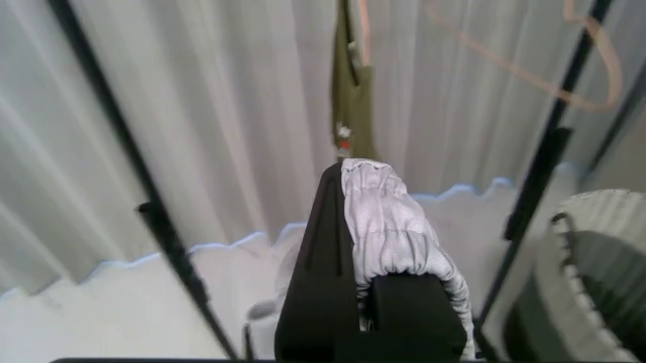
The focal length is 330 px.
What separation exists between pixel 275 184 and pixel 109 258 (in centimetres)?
78.2

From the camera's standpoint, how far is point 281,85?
1.087 metres

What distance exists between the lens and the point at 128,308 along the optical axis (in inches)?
47.78

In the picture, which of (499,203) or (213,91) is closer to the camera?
(213,91)

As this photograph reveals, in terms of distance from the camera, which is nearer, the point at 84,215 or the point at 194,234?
the point at 84,215

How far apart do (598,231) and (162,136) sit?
1.392 metres

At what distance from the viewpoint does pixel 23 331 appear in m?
1.167

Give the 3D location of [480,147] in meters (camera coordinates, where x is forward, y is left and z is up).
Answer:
(1.439, -0.693, 0.160)

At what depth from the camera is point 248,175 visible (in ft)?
4.120

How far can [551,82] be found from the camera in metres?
1.265

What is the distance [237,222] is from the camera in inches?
55.16

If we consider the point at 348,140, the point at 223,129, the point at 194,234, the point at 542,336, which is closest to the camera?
the point at 348,140

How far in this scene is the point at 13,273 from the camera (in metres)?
1.203

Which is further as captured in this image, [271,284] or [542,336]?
[271,284]

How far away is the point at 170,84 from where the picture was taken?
3.295 ft

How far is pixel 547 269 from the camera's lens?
2.516ft

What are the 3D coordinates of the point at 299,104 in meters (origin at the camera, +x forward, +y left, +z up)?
(1.131, 0.081, 0.274)

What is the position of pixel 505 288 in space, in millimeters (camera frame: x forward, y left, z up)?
(1170, -652, -375)

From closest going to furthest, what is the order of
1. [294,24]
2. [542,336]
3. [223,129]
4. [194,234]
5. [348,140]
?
[348,140] < [542,336] < [294,24] < [223,129] < [194,234]

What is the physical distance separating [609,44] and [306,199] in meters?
1.355

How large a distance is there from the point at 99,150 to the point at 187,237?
49.6 centimetres

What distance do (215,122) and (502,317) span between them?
1.160 meters

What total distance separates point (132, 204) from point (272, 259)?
1.883ft
